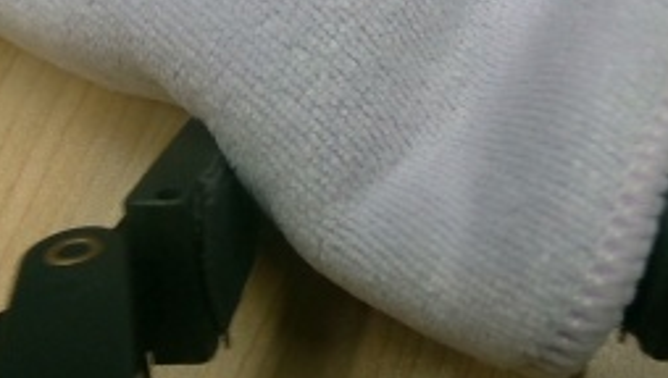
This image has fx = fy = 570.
Work out how far the towel near (x=406, y=35) is from the camera's viewpoint. Measure in m. Roughly is fine.
Answer:
0.08
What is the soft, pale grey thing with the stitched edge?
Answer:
A cloth or towel
Give me the depth of the surface at (x=469, y=1). Measure in m. Roughly is fine.
Answer:
0.09
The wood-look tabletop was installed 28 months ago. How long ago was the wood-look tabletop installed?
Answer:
28 months ago
Quick check: how far is the surface at (x=437, y=150) from the towel near (x=406, y=35)? Measure in m. Roughly is fine.
Answer:
0.02
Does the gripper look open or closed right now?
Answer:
Open
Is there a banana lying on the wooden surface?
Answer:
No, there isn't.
